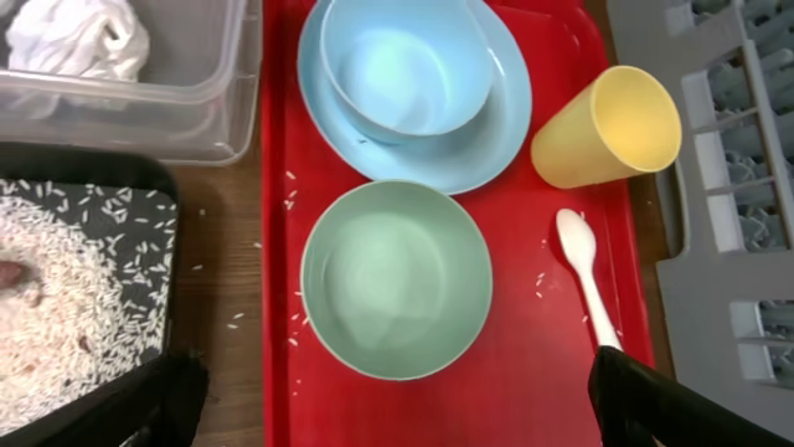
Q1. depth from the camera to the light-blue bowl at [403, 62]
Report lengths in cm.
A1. I'd say 31.7 cm.

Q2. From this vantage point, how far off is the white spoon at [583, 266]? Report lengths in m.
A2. 0.327 m, roughly.

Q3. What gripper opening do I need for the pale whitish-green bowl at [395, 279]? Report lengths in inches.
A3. Just about 4.6 in.

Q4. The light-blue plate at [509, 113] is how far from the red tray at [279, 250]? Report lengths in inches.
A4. roughly 8.2 in

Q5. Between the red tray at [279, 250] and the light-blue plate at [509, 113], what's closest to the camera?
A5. The red tray is nearer.

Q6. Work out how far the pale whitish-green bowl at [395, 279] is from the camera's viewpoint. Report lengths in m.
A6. Estimated at 0.284 m.

